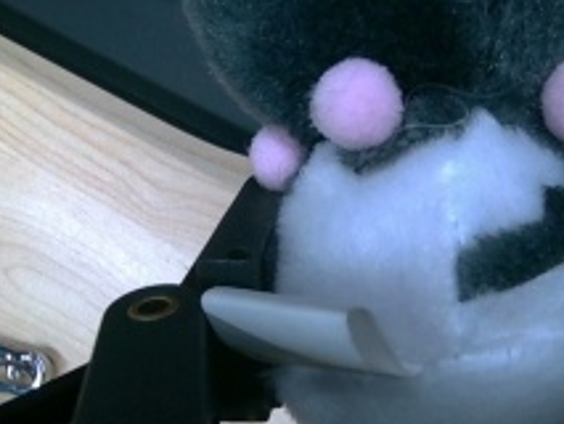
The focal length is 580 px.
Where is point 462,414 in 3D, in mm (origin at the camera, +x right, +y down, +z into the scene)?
(22, 25, 68)

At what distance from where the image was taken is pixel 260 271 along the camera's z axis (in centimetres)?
8.1

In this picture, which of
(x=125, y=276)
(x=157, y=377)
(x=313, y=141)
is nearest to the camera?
(x=157, y=377)

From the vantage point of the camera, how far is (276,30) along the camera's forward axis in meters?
0.07

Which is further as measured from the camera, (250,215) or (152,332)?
(250,215)

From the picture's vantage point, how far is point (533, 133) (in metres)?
0.07

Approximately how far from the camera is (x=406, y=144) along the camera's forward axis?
72 millimetres

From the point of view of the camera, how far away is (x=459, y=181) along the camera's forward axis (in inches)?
2.68

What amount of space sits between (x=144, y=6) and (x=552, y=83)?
0.22 m

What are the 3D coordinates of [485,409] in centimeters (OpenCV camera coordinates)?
(2.5, 2.4, 6.7)

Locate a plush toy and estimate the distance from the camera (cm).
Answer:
[446,136], 7.0 cm

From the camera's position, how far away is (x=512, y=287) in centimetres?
6.7

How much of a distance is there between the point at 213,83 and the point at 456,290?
199 millimetres

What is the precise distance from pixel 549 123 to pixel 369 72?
0.02m

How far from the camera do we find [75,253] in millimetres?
265

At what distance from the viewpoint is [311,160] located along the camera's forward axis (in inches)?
3.35

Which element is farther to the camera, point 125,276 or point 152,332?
point 125,276

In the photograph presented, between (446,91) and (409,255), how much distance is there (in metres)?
0.02
